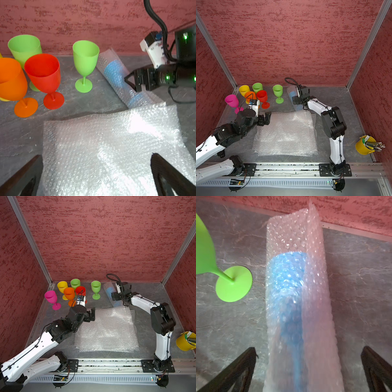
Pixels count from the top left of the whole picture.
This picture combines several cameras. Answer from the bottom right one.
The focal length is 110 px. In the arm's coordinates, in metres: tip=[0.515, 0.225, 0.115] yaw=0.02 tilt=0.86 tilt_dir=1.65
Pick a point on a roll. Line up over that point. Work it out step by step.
Roll: pixel (314, 306)
Going straight down, the gripper lands at: (308, 353)
Error right in the image ≈ 0.007 m
Error up in the image ≈ 0.044 m
Image right, in the arm's axes = (cos(yaw), sin(yaw)) = (cos(0.02), sin(0.02)) = (1.000, 0.020)
Image up, in the arm's axes = (-sin(yaw), cos(yaw)) = (-0.020, 1.000)
Move = error right × image right + error up × image up = 0.007 × (1.000, 0.020) + 0.044 × (-0.020, 1.000) = (0.006, 0.044) m
Goal = tip + move = (0.515, 0.225) + (0.006, 0.044) = (0.521, 0.269) m
Length of the move = √(0.006² + 0.044²) = 0.044 m
Lined up already (within 0.02 m)? 0.044 ≥ 0.02, so no
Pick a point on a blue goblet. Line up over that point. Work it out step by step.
Blue goblet: pixel (287, 275)
Going straight down, the gripper lands at: (308, 353)
Error right in the image ≈ -0.023 m
Error up in the image ≈ 0.075 m
Image right, in the arm's axes = (cos(yaw), sin(yaw)) = (cos(0.02), sin(0.02)) = (1.000, 0.020)
Image up, in the arm's axes = (-sin(yaw), cos(yaw)) = (-0.020, 1.000)
Move = error right × image right + error up × image up = -0.023 × (1.000, 0.020) + 0.075 × (-0.020, 1.000) = (-0.025, 0.075) m
Goal = tip + move = (0.515, 0.225) + (-0.025, 0.075) = (0.490, 0.300) m
Length of the move = √((-0.025)² + 0.075²) = 0.079 m
Lined up already (within 0.02 m)? 0.079 ≥ 0.02, so no
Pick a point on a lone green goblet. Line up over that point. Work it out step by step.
Lone green goblet: pixel (234, 283)
Going straight down, the gripper lands at: (308, 353)
Error right in the image ≈ -0.155 m
Error up in the image ≈ 0.111 m
Image right, in the arm's axes = (cos(yaw), sin(yaw)) = (cos(0.02), sin(0.02)) = (1.000, 0.020)
Image up, in the arm's axes = (-sin(yaw), cos(yaw)) = (-0.020, 1.000)
Move = error right × image right + error up × image up = -0.155 × (1.000, 0.020) + 0.111 × (-0.020, 1.000) = (-0.157, 0.108) m
Goal = tip + move = (0.515, 0.225) + (-0.157, 0.108) = (0.358, 0.333) m
Length of the move = √((-0.157)² + 0.108²) = 0.191 m
Lined up already (within 0.02 m)? 0.191 ≥ 0.02, so no
